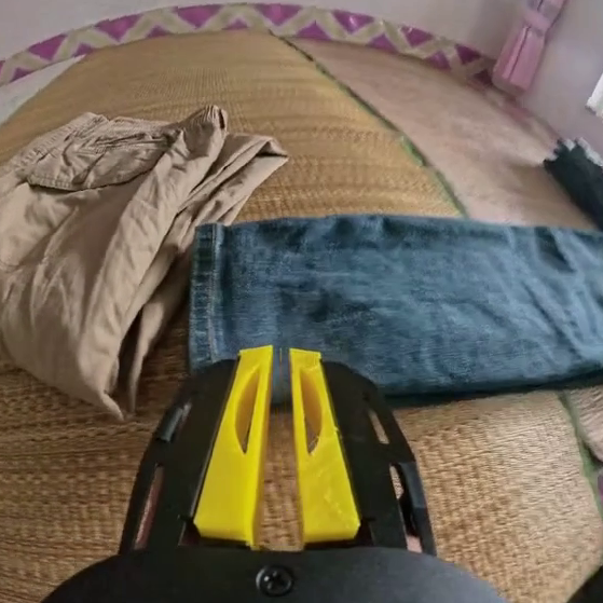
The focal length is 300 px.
depth from camera for point [240, 209] -> Depth: 368 millimeters.
depth of point [440, 529] -> Close to 191 millimeters.
delta depth point [237, 168] vs point [23, 460]? -> Point [237, 168] is 216 millimeters farther back.
Does point [338, 169] lie farther from the camera than point [507, 297]? Reply YES or NO. -> YES
Report the depth value at point [296, 292]. -> Its depth is about 298 millimeters.
How far is point [507, 297] from point [240, 209]? -> Straight line: 368 millimeters.
